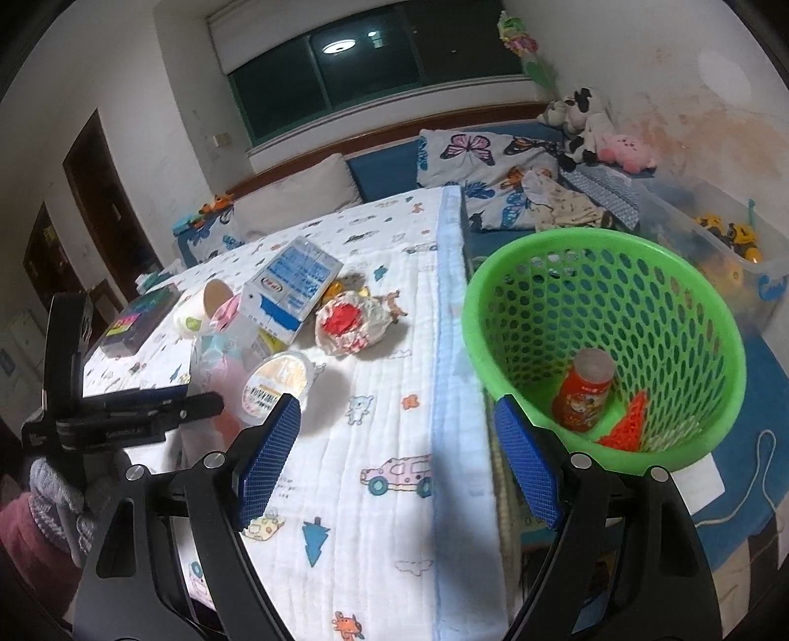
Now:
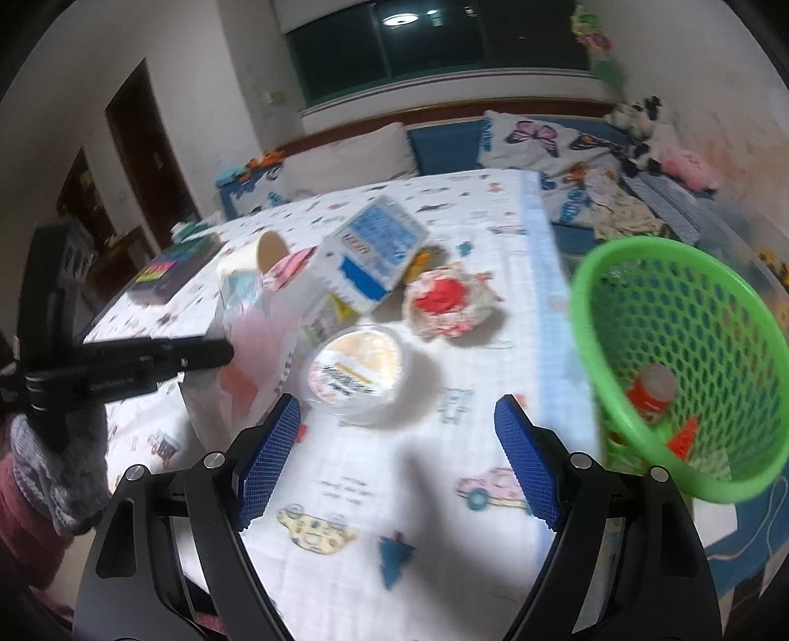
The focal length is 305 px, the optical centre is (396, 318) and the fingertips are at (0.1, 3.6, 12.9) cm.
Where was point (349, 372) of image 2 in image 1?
[270, 391]
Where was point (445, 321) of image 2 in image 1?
[347, 340]
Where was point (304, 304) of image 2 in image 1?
[242, 340]
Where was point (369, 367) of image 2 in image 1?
[285, 385]
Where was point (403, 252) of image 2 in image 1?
[316, 285]
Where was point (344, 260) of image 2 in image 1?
[262, 300]
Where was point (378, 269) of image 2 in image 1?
[292, 304]
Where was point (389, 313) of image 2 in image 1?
[310, 339]
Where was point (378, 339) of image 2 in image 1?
[291, 362]
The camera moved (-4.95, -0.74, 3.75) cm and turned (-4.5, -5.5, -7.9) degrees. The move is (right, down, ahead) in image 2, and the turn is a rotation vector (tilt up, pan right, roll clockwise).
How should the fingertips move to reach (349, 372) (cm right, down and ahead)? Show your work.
In image 1: (270, 391)
Lens distortion: too large to triangulate
Depth ≈ 18.0 cm
Right of the camera = (x - centre x) · depth / focal length = (349 - 396) · 18.0 / 305 = -2.8 cm
Down from the camera = (y - centre y) · depth / focal length = (372 - 318) · 18.0 / 305 = 3.2 cm
Offset = (right, down, depth) - fingertips = (-2.8, 3.2, 18.0) - (0.1, 3.6, 12.9) = (-2.9, -0.4, 5.1) cm
Between the fingers? no
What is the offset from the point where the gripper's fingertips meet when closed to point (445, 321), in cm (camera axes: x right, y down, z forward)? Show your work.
In image 1: (347, 340)
Lens distortion: small
Without the rotation = (347, 340) rotated by (4.5, 5.5, 7.9) degrees = (376, 311)
Parallax in x = 376 - 445 = -69 px
Pixels from centre = 376 - 396 = -20 px
Depth = (focal length · move right - pixels from centre · move ahead) / parallax = (305 · (-4.95) - (-20) · 3.75) / (-69) = (-1509.75 - (-75)) / (-69) = -1434.75 / (-69) = 20.8 cm
Right of the camera = (x - centre x) · depth / focal length = (445 - 396) · 20.8 / 305 = 3.3 cm
Down from the camera = (y - centre y) · depth / focal length = (321 - 318) · 20.8 / 305 = 0.2 cm
Offset = (right, down, depth) - fingertips = (3.3, 0.2, 20.8) - (0.1, 3.6, 12.9) = (3.2, -3.4, 7.9) cm
Between the fingers? no
